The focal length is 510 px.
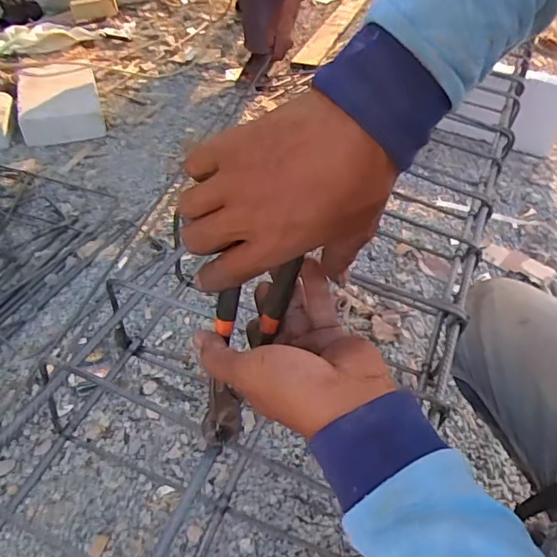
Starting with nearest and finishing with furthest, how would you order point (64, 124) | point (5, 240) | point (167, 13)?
point (5, 240) < point (64, 124) < point (167, 13)

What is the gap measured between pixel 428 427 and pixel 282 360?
8.9 cm

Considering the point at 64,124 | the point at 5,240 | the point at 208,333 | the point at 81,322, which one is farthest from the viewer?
the point at 64,124

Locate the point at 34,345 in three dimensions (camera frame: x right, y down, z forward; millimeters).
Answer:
(-412, 113, 859)

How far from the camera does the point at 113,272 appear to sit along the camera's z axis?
993 mm

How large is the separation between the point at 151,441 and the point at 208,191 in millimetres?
560

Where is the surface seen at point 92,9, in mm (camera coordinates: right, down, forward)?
(-694, -1003, 1896)

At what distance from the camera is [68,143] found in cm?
128.1

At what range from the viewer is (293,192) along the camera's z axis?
0.264 m

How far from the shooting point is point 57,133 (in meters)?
1.274

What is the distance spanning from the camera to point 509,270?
1075 millimetres

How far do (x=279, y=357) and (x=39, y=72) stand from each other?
1472 millimetres

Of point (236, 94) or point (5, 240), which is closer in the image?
point (5, 240)

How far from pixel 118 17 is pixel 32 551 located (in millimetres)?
1851

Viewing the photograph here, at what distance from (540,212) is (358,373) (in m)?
1.125

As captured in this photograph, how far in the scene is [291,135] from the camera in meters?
0.261

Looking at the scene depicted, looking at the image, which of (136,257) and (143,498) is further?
(136,257)

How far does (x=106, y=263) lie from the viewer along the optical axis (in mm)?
1002

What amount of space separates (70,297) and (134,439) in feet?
1.072

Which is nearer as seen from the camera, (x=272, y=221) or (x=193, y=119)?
(x=272, y=221)

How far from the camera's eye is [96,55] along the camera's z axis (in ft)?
5.663

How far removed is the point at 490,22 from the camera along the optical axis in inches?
9.81

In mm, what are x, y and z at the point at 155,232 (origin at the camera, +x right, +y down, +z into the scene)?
(-256, -96, 1060)
